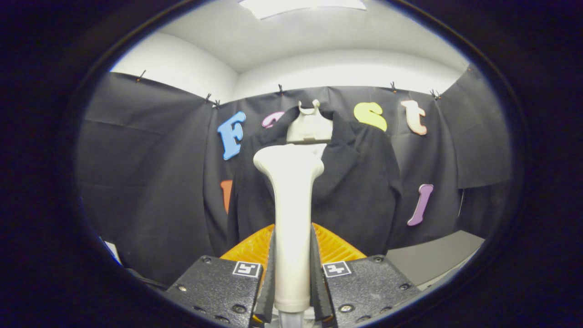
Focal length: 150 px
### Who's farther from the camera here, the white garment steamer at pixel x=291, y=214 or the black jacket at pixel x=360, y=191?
The black jacket.

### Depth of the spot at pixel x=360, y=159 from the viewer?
Around 29.9 centimeters.

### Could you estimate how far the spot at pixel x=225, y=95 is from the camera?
Around 156.0 centimeters.

